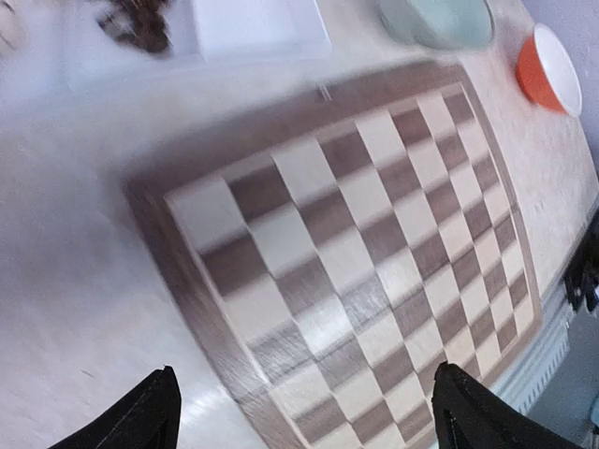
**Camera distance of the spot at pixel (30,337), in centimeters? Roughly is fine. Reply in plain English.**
15 centimetres from the camera.

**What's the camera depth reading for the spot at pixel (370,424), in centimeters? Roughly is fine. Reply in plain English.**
The spot at pixel (370,424) sits about 20 centimetres away.

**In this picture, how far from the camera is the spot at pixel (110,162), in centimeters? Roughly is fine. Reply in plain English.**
It's 18 centimetres away.

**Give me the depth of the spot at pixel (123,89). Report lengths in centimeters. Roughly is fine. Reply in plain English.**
Roughly 18 centimetres from the viewpoint.

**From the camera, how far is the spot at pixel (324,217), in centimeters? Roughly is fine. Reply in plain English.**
Around 20 centimetres.

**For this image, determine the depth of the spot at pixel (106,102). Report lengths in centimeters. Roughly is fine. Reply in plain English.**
Its depth is about 18 centimetres.

